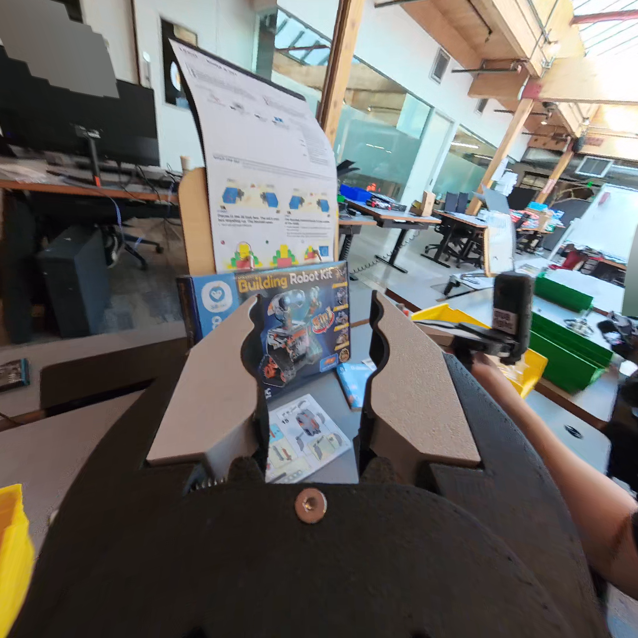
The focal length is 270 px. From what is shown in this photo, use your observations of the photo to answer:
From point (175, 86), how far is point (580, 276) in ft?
15.112

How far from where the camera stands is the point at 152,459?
0.062m

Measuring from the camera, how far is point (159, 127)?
3422 millimetres

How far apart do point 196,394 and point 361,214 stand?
9.675 ft

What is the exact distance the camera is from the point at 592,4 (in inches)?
174.04

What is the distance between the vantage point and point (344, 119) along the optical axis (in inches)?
177.76

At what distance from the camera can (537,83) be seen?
16.050ft

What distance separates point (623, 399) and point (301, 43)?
15.987 feet

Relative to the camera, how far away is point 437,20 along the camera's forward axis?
440.7 centimetres

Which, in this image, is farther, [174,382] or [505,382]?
[505,382]

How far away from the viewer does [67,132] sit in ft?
3.670

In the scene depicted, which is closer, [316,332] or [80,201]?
[316,332]

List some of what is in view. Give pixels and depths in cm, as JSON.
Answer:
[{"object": "white instruction sheet", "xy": [262, 165], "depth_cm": 46.5}, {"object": "grey tabletop", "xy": [324, 390], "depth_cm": 54.7}, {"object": "open instruction booklet", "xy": [303, 435], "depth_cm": 44.9}, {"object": "blue robot kit box", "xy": [297, 317], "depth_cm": 48.0}, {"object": "wooden stand", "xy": [193, 221], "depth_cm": 41.3}]

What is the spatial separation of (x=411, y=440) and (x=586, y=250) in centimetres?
247.7

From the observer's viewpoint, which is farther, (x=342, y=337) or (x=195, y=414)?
(x=342, y=337)

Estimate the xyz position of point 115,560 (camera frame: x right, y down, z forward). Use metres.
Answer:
(-0.033, 0.040, 0.044)

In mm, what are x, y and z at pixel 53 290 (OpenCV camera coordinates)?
(-1248, -134, 1259)

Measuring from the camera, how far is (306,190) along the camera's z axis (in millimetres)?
535
